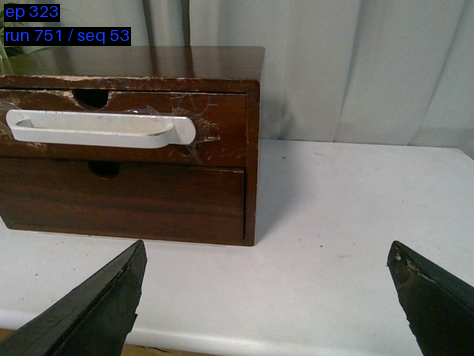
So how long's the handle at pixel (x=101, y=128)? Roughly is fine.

~19 centimeters.

